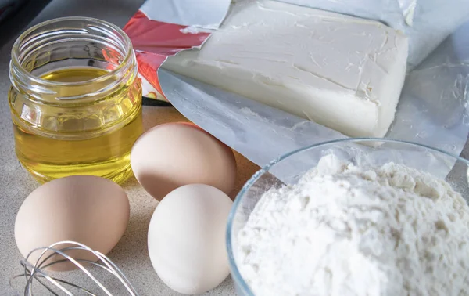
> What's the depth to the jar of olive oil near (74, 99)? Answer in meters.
0.401 m.
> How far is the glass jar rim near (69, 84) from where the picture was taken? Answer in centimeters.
It's 39.2 cm away.
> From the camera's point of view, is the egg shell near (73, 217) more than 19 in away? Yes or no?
no
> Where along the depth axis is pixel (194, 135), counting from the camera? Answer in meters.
Approximately 0.415 m.
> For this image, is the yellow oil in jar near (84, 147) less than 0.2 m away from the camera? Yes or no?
no
